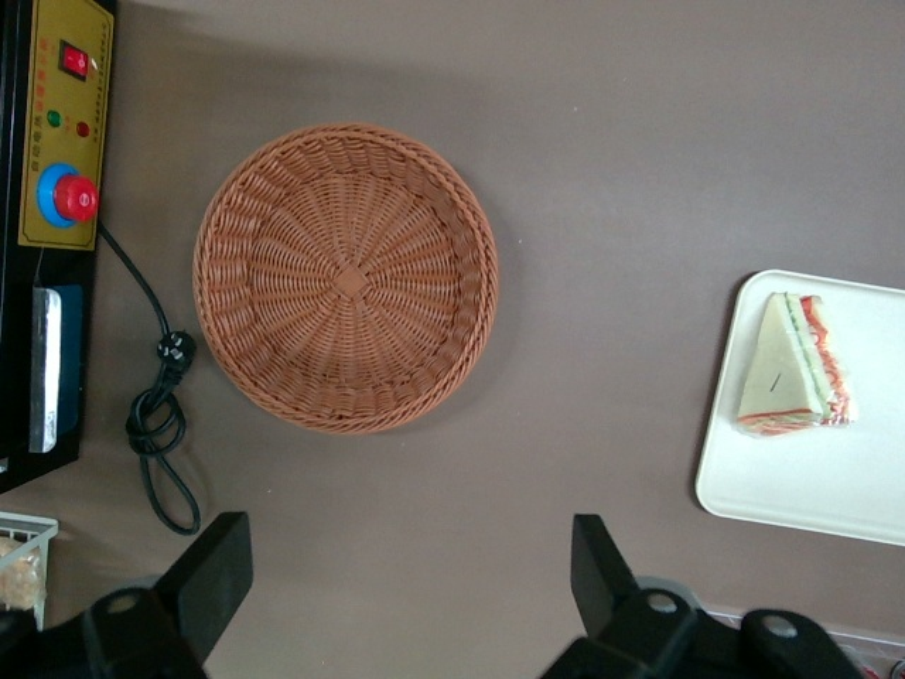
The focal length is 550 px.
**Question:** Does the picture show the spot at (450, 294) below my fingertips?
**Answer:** no

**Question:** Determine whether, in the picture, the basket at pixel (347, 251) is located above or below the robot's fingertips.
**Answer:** above

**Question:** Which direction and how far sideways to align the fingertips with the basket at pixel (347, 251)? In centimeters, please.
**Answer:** left by 10 centimetres

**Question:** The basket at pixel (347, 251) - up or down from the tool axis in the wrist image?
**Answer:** up

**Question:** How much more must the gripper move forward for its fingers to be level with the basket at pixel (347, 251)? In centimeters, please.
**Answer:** 41 centimetres

